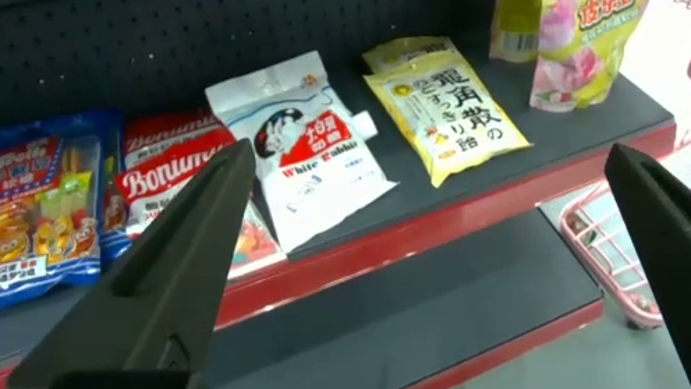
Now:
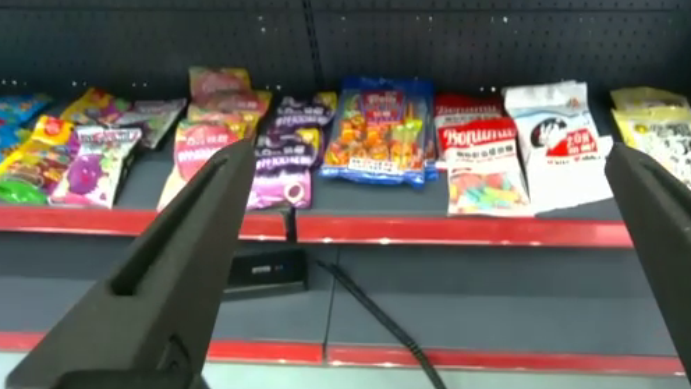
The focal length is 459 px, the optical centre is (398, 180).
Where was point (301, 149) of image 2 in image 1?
out of view
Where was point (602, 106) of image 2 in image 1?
[354, 75]
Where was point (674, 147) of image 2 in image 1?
[446, 100]
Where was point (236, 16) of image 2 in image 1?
out of view
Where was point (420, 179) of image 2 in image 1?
[92, 267]
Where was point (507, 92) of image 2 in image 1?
[211, 93]
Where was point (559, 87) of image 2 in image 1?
[283, 65]
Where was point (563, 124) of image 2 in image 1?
[298, 114]
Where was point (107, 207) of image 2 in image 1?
out of view
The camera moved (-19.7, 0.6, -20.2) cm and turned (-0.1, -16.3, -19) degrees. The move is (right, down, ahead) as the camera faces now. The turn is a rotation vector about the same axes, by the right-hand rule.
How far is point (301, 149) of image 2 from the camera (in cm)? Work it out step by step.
Same point in image 1: out of view, so can't triangulate
Depth by eye ≈ 73.7 cm
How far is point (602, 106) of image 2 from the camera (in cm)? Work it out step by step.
Same point in image 1: (354, 75)
Lens distortion: small
With the camera's turn undone = (354, 75) rotated by (0.1, 16.3, 19) degrees = (521, 85)
Disparity in x = 521 - 602 = -81 px
Pixels from centre = 521 - 398 = 123 px
Depth = (focal length · move right - pixels from centre · move ahead) / disparity = (459 · (-19.7) - 123 · (-20.2)) / (-81) = (-9042.3 - (-2484.6)) / (-81) = -6557.7 / (-81) = 81.0 cm
